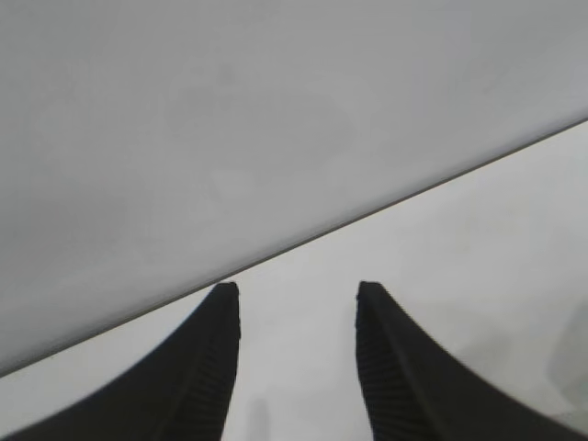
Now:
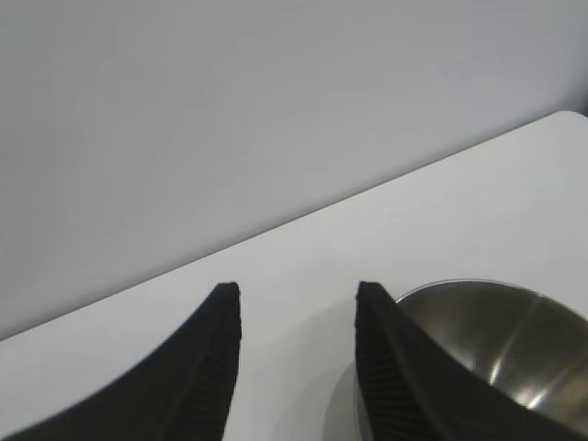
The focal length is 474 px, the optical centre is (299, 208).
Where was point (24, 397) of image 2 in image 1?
out of view
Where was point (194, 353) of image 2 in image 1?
on the gripper
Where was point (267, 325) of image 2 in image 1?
[345, 349]
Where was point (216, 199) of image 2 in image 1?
[280, 162]
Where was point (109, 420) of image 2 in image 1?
on the gripper
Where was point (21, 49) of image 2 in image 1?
out of view
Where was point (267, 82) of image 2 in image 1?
out of view
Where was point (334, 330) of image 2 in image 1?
hidden
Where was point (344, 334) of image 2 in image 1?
hidden
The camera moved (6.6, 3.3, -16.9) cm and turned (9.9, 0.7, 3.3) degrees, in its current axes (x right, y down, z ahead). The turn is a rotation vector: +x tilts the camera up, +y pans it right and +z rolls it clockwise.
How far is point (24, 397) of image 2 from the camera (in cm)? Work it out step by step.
Match in image 1: out of view, so can't triangulate
Depth: about 40.4 cm
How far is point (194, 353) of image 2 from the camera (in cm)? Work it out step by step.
Match in image 1: it moves with the camera, so can't triangulate
Depth: about 8.5 cm
